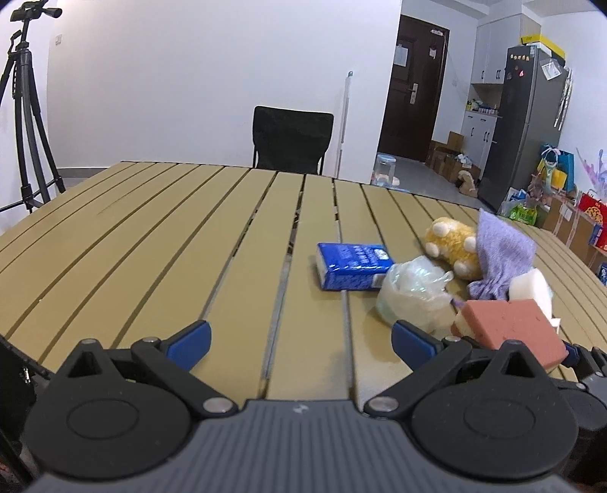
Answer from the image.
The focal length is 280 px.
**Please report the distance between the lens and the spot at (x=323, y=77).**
~1.44 metres

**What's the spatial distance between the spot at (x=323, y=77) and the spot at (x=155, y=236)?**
~1.55 metres

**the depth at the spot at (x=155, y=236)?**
~0.31 metres

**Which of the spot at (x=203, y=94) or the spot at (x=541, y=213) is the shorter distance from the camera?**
the spot at (x=203, y=94)

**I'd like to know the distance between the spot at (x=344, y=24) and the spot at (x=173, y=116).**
~1.23 metres

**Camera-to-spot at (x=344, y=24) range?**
~1.25 metres

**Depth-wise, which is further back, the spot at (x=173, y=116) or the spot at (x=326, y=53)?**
the spot at (x=173, y=116)

